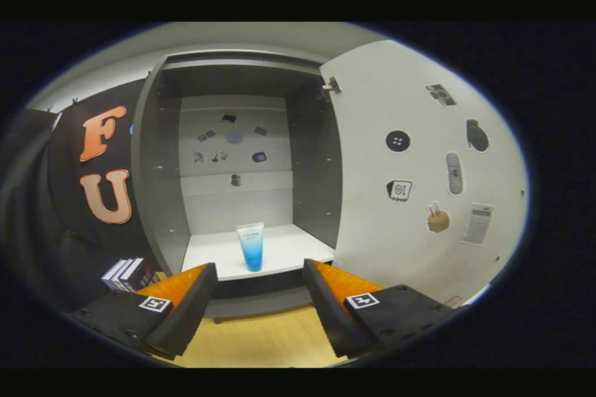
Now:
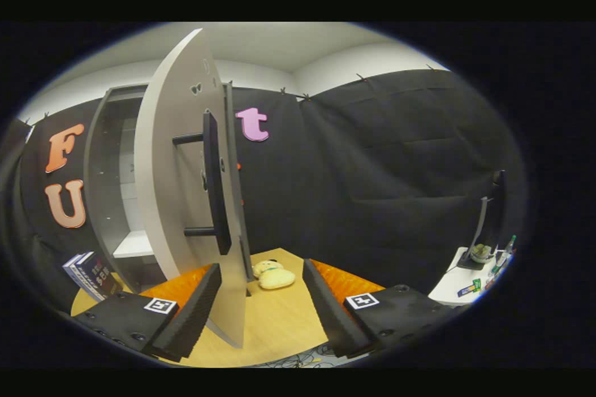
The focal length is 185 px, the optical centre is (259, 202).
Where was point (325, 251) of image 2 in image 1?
hidden
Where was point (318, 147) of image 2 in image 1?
hidden
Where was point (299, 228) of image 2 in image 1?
hidden
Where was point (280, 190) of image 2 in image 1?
hidden
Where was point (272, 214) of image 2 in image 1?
hidden
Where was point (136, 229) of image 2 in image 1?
[200, 233]
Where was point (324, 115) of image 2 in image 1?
hidden
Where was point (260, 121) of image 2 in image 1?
hidden
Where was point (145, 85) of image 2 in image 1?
[217, 50]
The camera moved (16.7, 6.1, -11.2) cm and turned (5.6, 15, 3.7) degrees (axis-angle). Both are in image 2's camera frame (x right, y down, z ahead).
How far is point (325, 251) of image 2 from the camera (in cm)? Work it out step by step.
Match in image 1: hidden, so can't triangulate
Estimated depth ≈ 121.6 cm
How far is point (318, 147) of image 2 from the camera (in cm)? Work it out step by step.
Match in image 1: hidden, so can't triangulate
Estimated depth ≈ 125.2 cm
